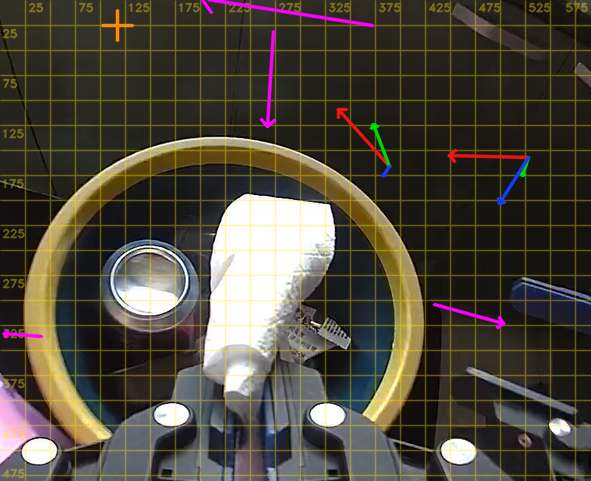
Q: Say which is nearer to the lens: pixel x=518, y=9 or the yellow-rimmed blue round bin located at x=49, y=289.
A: the yellow-rimmed blue round bin located at x=49, y=289
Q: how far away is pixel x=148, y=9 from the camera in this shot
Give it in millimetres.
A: approx. 461 millimetres
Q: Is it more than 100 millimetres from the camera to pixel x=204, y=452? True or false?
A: false
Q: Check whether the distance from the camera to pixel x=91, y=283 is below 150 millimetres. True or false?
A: false
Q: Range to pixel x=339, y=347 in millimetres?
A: approx. 307 millimetres
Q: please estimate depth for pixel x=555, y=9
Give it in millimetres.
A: approx. 360 millimetres
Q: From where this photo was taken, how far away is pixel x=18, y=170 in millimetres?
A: approx. 808 millimetres
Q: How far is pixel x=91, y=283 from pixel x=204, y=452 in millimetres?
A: approx. 203 millimetres
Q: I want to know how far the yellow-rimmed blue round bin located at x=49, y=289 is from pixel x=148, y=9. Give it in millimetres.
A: approx. 420 millimetres
